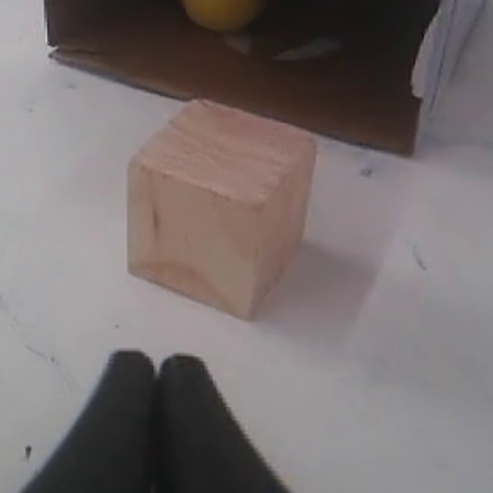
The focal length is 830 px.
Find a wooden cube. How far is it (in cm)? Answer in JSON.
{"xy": [220, 184], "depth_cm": 32.1}
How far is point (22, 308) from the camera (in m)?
0.350
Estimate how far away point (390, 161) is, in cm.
43.7
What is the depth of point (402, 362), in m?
0.328
